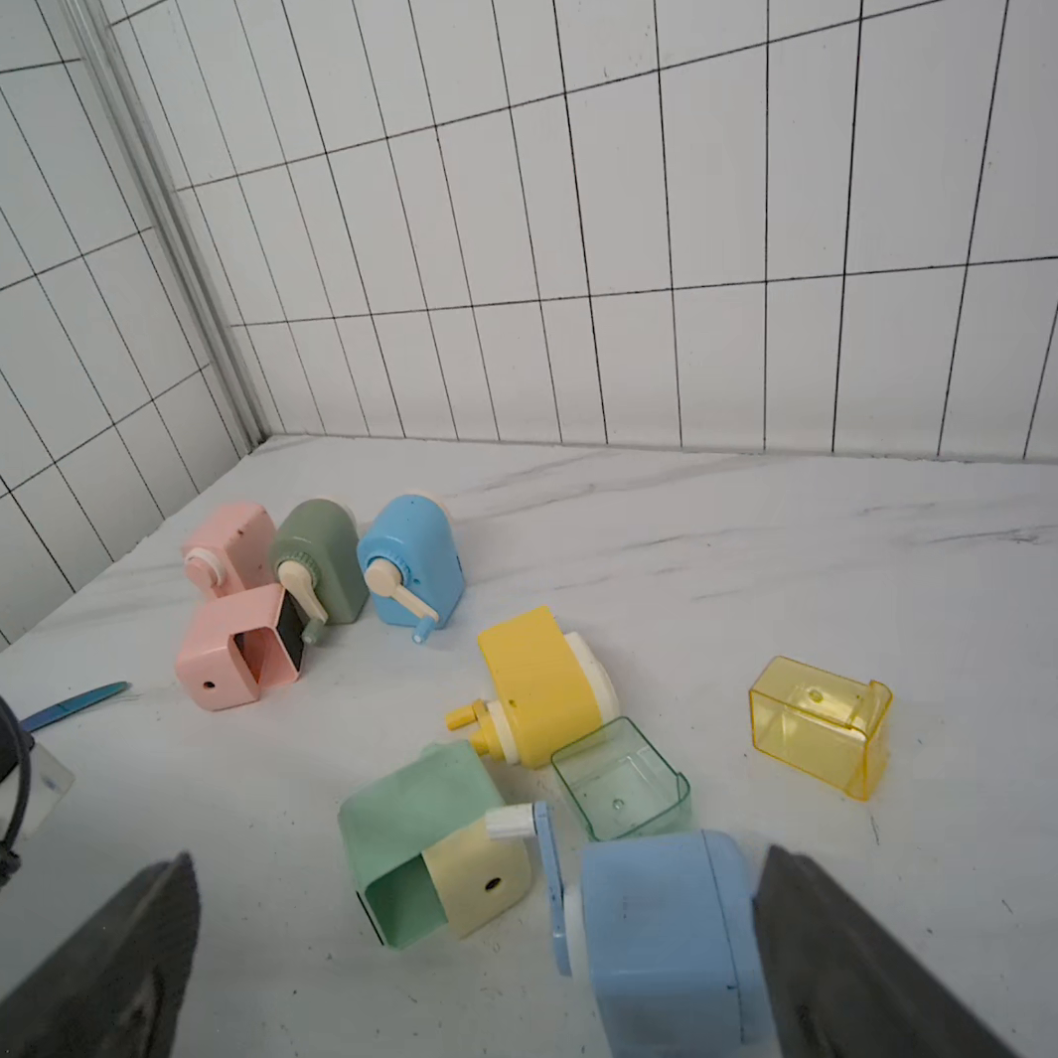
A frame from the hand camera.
Would the light blue sharpener at (410,555) go between two walls 4 cm apart? Answer yes or no.
=> no
How far from the camera would you say the light blue sharpener at (410,555) is in cm? Round it.
=> 47 cm
